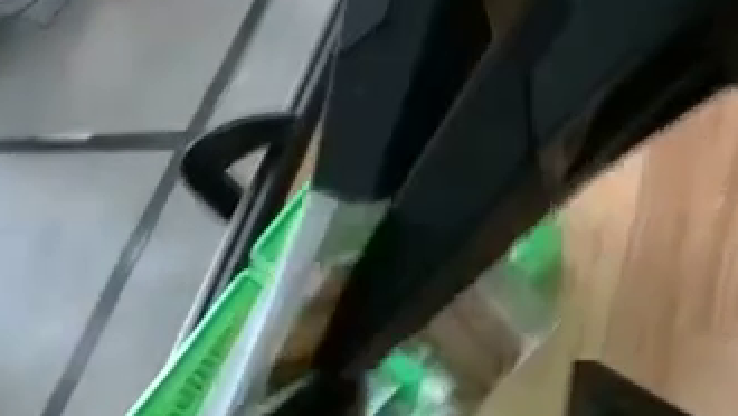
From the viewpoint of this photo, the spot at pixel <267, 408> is 8.9 centimetres away.
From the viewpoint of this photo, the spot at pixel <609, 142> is 9.3 centimetres away.
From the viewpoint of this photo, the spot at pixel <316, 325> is 8.9 centimetres away.
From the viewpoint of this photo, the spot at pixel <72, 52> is 293.5 centimetres away.
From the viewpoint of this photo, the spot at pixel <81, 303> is 203.3 centimetres away.
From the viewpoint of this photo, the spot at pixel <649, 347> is 33.6 centimetres away.
